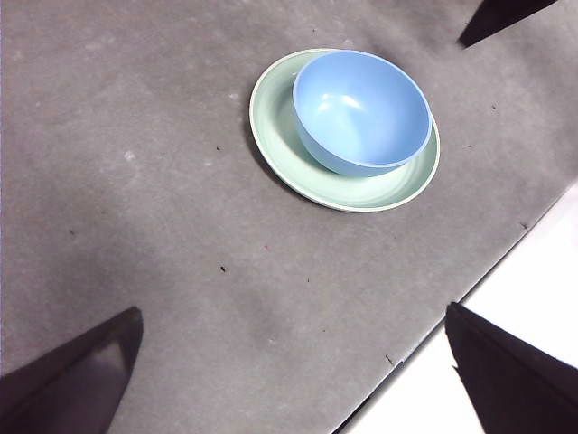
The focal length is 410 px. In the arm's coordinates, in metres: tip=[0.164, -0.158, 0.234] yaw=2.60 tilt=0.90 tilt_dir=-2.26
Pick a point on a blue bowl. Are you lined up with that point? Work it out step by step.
Blue bowl: at (362, 108)
Spot straight below the gripper: (246, 400)
Error right in the image ≈ 0.107 m
Error up in the image ≈ 0.286 m
Image right, in the arm's axes = (cos(yaw), sin(yaw)) = (cos(2.60), sin(2.60)) = (-0.857, 0.516)
Image up, in the arm's axes = (-sin(yaw), cos(yaw)) = (-0.516, -0.857)
Move = error right × image right + error up × image up = 0.107 × (-0.857, 0.516) + 0.286 × (-0.516, -0.857) = (-0.239, -0.190) m
Target = tip + move = (0.164, -0.158) + (-0.239, -0.190) = (-0.075, -0.348) m
Length of the move = √((-0.239)² + (-0.190)²) = 0.305 m
Lined up (within 0.02 m)? 0.305 ≥ 0.02, so no
